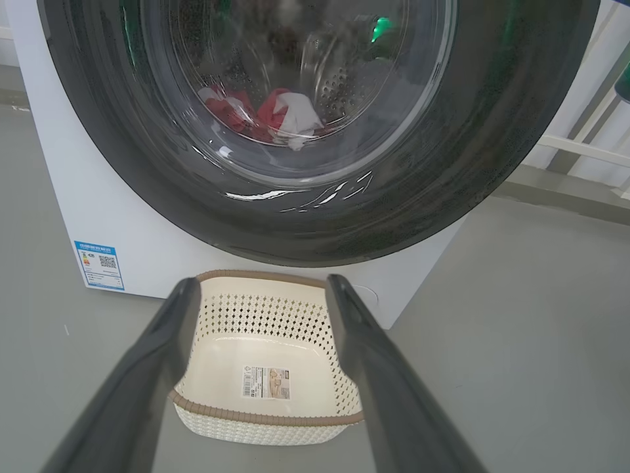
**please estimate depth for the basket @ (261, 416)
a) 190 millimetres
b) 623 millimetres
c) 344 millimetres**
c)

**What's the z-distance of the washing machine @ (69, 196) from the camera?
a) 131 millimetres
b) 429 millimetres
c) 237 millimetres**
b)

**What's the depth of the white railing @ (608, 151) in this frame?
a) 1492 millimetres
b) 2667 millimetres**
a)

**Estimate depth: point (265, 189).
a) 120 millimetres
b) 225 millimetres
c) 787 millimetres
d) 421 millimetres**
d)

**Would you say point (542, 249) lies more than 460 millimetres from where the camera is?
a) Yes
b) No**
a)

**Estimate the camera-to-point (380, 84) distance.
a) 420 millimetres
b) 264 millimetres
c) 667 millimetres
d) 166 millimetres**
a)

